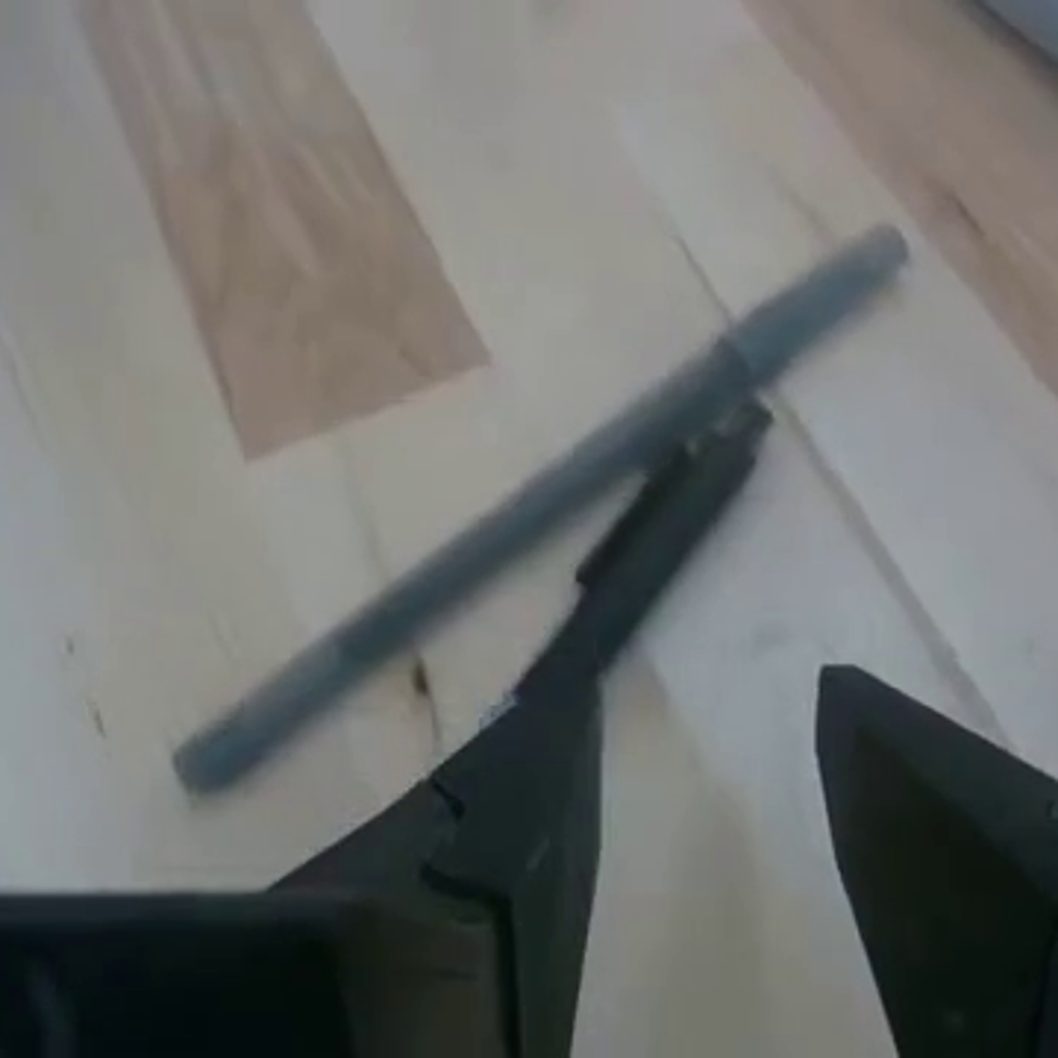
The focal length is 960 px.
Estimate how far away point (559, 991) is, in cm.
7.8
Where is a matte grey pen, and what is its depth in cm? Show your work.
Pixel: (533, 506)
Endpoints: (183, 784), (904, 238)
Span in pixels = sqrt((904 - 183)^2 + (784 - 238)^2) = 904 px
True span: about 15.8 cm
Depth = focal length * true span / span in pixels = 960 * 15.8 / 904 = 16.8 cm
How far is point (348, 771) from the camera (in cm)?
14.2
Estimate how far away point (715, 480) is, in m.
0.156
